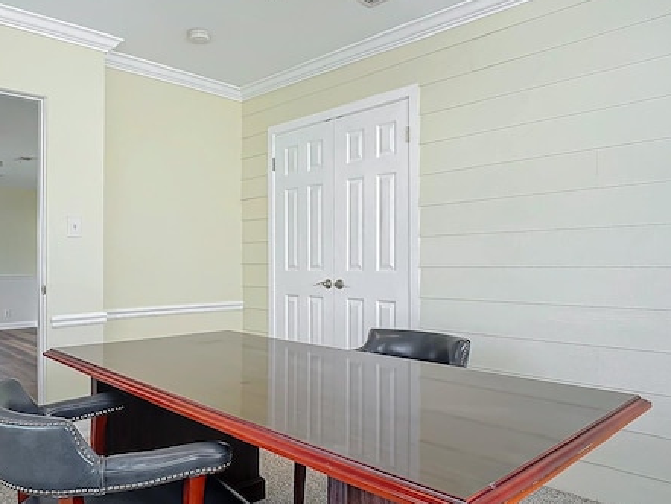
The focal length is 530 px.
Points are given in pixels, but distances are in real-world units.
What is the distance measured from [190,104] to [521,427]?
3.85m

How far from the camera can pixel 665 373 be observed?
252 cm

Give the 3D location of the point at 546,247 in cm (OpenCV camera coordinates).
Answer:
(109, -2, 288)

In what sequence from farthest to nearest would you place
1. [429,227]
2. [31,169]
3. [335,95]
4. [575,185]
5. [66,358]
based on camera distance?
[31,169] > [335,95] > [429,227] > [575,185] > [66,358]

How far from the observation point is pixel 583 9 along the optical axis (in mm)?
2830

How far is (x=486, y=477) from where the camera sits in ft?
2.89

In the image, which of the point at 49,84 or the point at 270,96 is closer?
the point at 49,84

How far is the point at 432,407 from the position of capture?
1.31m

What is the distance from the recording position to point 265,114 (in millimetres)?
4466

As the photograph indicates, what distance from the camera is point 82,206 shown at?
3.37 m

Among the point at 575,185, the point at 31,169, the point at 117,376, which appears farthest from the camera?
the point at 31,169

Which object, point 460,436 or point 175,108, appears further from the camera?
point 175,108

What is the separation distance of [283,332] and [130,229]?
4.72ft

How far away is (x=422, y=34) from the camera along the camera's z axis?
3.41 metres

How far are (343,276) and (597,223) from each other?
1.67m

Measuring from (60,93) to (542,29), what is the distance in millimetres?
2853

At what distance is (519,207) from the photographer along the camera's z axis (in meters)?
2.98

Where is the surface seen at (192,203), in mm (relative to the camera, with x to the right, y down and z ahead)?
(-1185, -398, 4320)

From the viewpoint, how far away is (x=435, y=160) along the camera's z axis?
3.33m

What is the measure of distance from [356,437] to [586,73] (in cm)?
245

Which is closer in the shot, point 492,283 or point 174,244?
point 492,283

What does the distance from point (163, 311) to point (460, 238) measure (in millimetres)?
2320

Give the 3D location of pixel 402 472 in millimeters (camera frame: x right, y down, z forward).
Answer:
(109, 368, 888)
